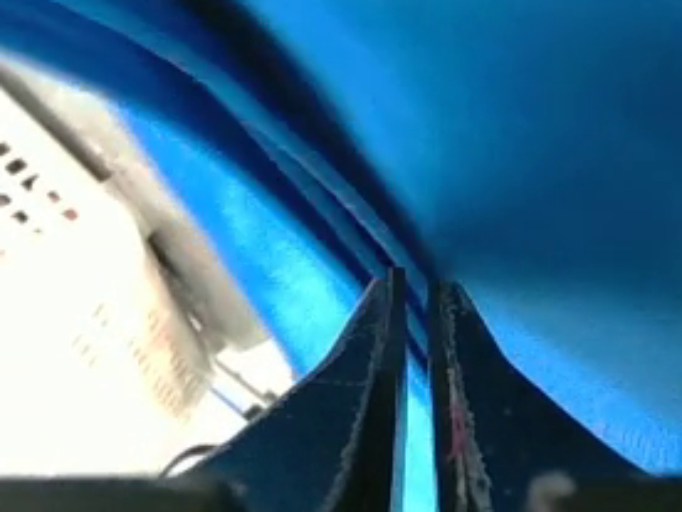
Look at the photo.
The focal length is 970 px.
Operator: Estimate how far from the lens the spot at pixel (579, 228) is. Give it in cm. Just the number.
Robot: 10.4
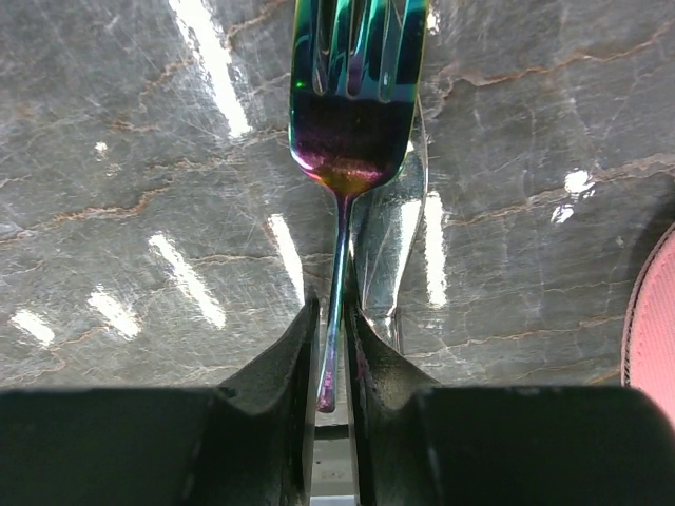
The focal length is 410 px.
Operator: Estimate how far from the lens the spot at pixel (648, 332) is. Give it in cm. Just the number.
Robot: 11.5
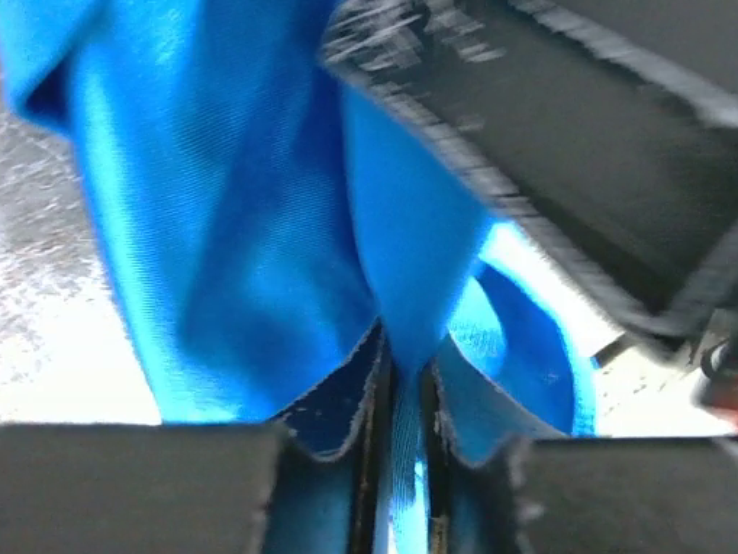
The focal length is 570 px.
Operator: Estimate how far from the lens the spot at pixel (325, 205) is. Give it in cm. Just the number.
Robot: 12.3
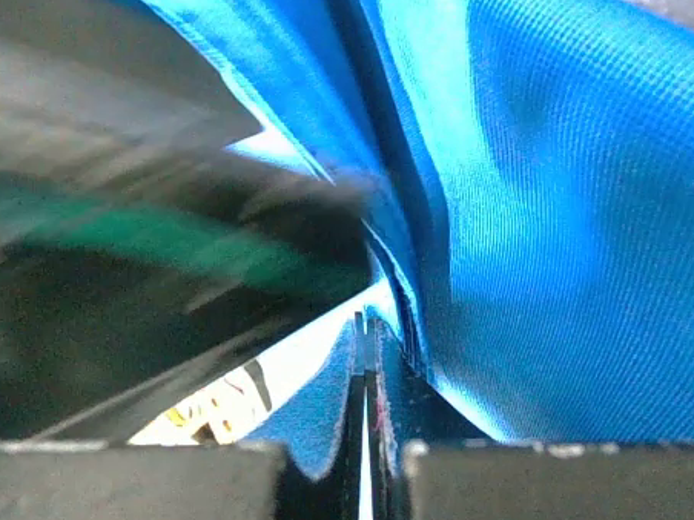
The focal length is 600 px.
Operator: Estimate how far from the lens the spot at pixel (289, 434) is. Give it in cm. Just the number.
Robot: 8.3
